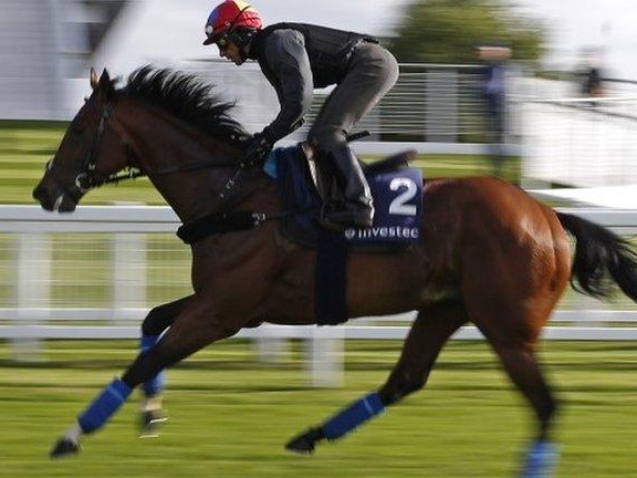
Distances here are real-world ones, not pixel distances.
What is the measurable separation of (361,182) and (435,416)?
267 centimetres

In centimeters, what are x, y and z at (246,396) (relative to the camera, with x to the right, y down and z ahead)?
(-32, 69, 1550)

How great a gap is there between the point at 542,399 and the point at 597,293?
111cm

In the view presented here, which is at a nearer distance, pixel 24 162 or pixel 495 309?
pixel 495 309

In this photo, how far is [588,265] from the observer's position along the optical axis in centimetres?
1278

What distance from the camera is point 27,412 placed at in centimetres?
1448

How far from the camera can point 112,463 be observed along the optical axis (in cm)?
1224

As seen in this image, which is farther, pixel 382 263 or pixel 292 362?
pixel 292 362

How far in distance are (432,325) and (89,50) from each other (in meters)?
45.3

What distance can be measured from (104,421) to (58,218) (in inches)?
199

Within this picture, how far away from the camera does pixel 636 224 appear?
56.1ft

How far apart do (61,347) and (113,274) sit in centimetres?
110

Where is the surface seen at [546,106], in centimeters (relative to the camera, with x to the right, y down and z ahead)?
(201, -116, 3111)

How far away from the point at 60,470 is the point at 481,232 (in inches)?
65.7

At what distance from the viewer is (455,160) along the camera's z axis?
36546 millimetres

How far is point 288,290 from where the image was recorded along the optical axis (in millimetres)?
12304

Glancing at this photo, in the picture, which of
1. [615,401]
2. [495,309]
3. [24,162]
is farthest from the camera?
[24,162]

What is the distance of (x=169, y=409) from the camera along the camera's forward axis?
1472 centimetres

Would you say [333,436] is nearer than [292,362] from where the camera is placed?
Yes

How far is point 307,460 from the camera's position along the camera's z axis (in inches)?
492

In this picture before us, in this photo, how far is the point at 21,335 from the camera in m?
16.8

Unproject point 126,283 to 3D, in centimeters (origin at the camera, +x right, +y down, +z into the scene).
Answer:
(-92, 22, 1702)

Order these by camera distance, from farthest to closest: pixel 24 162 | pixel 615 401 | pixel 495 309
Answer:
pixel 24 162 > pixel 615 401 > pixel 495 309
